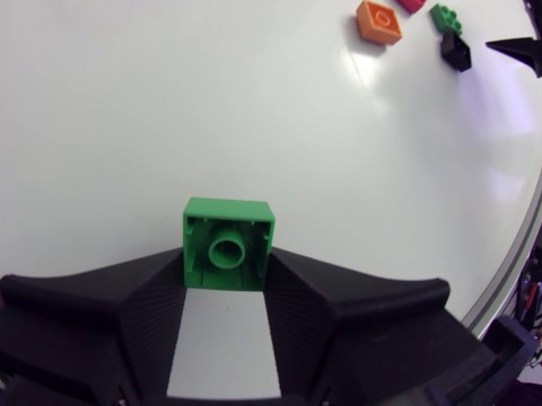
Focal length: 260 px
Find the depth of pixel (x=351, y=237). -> About 180 mm
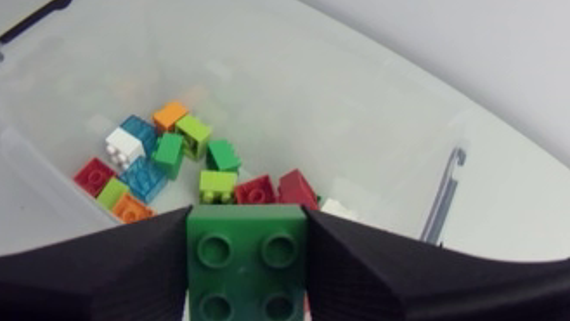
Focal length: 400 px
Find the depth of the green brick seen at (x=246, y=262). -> About 104 mm
